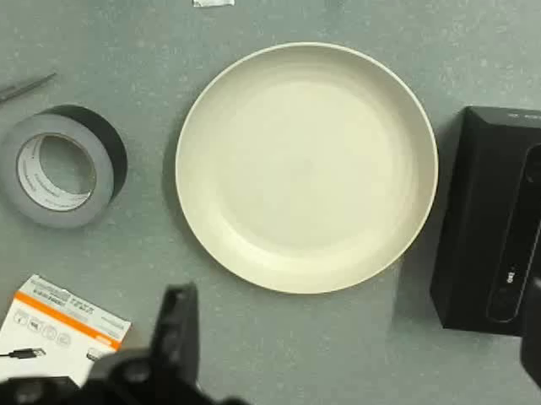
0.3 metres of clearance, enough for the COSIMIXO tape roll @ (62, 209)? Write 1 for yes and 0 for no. 1
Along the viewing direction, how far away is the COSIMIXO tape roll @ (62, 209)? approximately 628 millimetres
